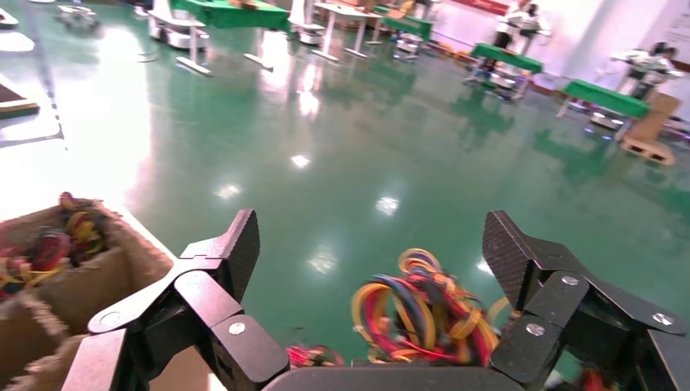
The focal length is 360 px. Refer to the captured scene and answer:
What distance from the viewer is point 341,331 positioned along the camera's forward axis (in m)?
1.498

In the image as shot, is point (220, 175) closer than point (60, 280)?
No

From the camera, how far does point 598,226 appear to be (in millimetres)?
3195

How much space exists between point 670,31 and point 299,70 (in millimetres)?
7611

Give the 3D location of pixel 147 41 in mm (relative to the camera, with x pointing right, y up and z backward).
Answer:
(-2307, 1824, -4057)

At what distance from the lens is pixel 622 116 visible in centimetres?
632.0

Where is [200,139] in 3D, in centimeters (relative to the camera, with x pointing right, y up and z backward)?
(-105.3, 42.7, -253.3)

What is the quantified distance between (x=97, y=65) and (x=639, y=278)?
16.238ft

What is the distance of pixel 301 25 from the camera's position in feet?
19.797

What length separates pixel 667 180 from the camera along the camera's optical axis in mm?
4845

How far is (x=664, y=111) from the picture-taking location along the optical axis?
19.158 feet

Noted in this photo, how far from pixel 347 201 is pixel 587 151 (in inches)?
176.91

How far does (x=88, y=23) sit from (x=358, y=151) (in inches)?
145.34

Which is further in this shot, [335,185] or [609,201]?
[609,201]

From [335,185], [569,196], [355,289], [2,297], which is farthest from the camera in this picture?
[569,196]

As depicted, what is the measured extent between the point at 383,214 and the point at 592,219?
89.85 inches

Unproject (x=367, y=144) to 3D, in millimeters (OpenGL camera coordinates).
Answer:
(176, 491, -3191)

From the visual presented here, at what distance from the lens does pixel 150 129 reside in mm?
2517

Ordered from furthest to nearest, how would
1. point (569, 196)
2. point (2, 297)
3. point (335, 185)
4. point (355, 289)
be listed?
point (569, 196)
point (335, 185)
point (355, 289)
point (2, 297)

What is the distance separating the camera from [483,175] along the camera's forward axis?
3.338 m

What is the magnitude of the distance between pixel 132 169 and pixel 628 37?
9.326 metres

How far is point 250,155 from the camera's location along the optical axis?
2504mm

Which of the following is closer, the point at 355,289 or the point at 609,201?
the point at 355,289
